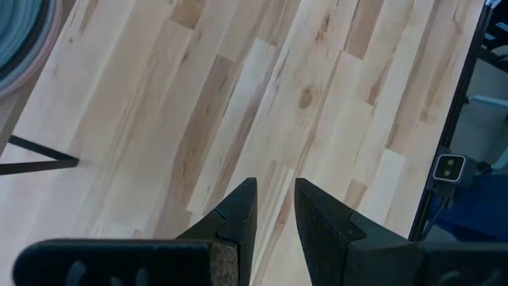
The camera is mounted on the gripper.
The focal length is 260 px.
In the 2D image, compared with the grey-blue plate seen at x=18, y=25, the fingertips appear lower.
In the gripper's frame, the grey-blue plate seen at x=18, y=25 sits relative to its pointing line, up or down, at 7cm up.
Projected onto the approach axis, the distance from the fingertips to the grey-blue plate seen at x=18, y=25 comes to 10cm.
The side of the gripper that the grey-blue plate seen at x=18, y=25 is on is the left.
